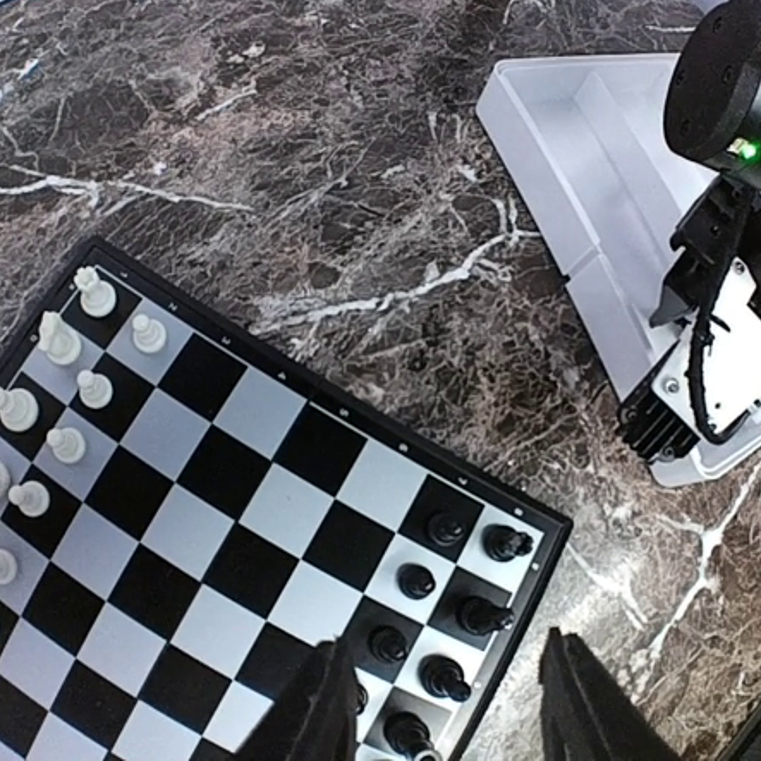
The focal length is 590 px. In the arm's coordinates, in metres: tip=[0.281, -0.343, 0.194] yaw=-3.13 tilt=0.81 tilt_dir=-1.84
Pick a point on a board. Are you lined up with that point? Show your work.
Board: pixel (234, 524)
Where the gripper would land if lowered vertically: (342, 601)
Offset right in the image ≈ -0.048 m
Offset up in the image ≈ 0.032 m
Image right, in the arm's axes = (cos(yaw), sin(yaw)) = (cos(-3.13), sin(-3.13)) = (-1.000, -0.012)
Image up, in the arm's axes = (-sin(yaw), cos(yaw)) = (0.012, -1.000)
Move = offset right × image right + offset up × image up = -0.048 × (-1.000, -0.012) + 0.032 × (0.012, -1.000) = (0.048, -0.031) m
New position = tip + move = (0.281, -0.343) + (0.048, -0.031) = (0.329, -0.374) m
Distance to move = √(0.048² + (-0.031)²) = 0.057 m
Lined up (within 0.02 m)? 0.057 ≥ 0.02, so no
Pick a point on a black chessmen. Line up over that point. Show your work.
Black chessmen: pixel (481, 619)
Where the gripper would land if lowered vertically: (342, 601)
Offset right in the image ≈ 0.060 m
Offset up in the image ≈ -0.009 m
Image right, in the arm's axes = (cos(yaw), sin(yaw)) = (cos(-3.13), sin(-3.13)) = (-1.000, -0.012)
Image up, in the arm's axes = (-sin(yaw), cos(yaw)) = (0.012, -1.000)
Move = offset right × image right + offset up × image up = 0.060 × (-1.000, -0.012) + (-0.009) × (0.012, -1.000) = (-0.060, 0.008) m
New position = tip + move = (0.281, -0.343) + (-0.060, 0.008) = (0.221, -0.335) m
Distance to move = √((-0.060)² + 0.008²) = 0.061 m
Lined up already (within 0.02 m)? 0.061 ≥ 0.02, so no
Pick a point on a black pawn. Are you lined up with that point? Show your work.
Black pawn: pixel (505, 545)
Where the gripper would land if lowered vertically: (342, 601)
Offset right in the image ≈ 0.069 m
Offset up in the image ≈ 0.024 m
Image right, in the arm's axes = (cos(yaw), sin(yaw)) = (cos(-3.13), sin(-3.13)) = (-1.000, -0.012)
Image up, in the arm's axes = (-sin(yaw), cos(yaw)) = (0.012, -1.000)
Move = offset right × image right + offset up × image up = 0.069 × (-1.000, -0.012) + 0.024 × (0.012, -1.000) = (-0.069, -0.025) m
New position = tip + move = (0.281, -0.343) + (-0.069, -0.025) = (0.212, -0.368) m
Distance to move = √((-0.069)² + (-0.025)²) = 0.073 m
Lined up (within 0.02 m)? 0.073 ≥ 0.02, so no
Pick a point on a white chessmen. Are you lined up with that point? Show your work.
White chessmen: pixel (16, 407)
Where the gripper would land if lowered vertically: (342, 601)
Offset right in the image ≈ -0.152 m
Offset up in the image ≈ 0.072 m
Image right, in the arm's axes = (cos(yaw), sin(yaw)) = (cos(-3.13), sin(-3.13)) = (-1.000, -0.012)
Image up, in the arm's axes = (-sin(yaw), cos(yaw)) = (0.012, -1.000)
Move = offset right × image right + offset up × image up = -0.152 × (-1.000, -0.012) + 0.072 × (0.012, -1.000) = (0.153, -0.070) m
New position = tip + move = (0.281, -0.343) + (0.153, -0.070) = (0.434, -0.413) m
Distance to move = √(0.153² + (-0.070)²) = 0.168 m
Lined up (within 0.02 m)? 0.168 ≥ 0.02, so no
